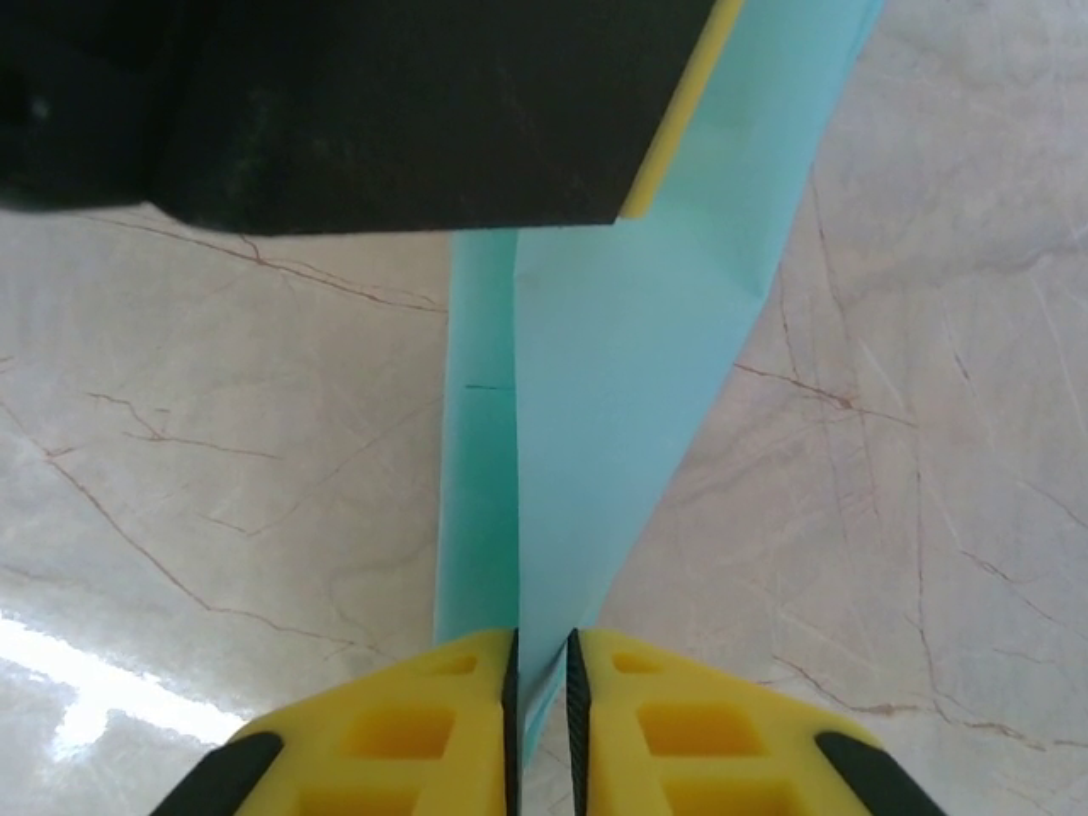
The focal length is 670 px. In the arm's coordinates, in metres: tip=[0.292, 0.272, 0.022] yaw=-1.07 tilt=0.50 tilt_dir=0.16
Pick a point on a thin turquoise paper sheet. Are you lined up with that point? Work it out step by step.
Thin turquoise paper sheet: at (599, 335)
Where the gripper would land: (534, 639)
Offset right in the picture ≈ 0.011 m
Offset up in the picture ≈ 0.047 m
Picture right, in the arm's axes = (cos(yaw), sin(yaw)) = (cos(-1.07), sin(-1.07)) = (0.480, -0.877)
Picture up, in the arm's axes = (-sin(yaw), cos(yaw)) = (0.877, 0.480)
Move = offset right × picture right + offset up × picture up = 0.011 × (0.480, -0.877) + 0.047 × (0.877, 0.480) = (0.046, 0.013) m
New position = tip + move = (0.292, 0.272) + (0.046, 0.013) = (0.338, 0.285) m
Length of the move = √(0.046² + 0.013²) = 0.048 m
Lined up (within 0.02 m)? 0.048 ≥ 0.02, so no
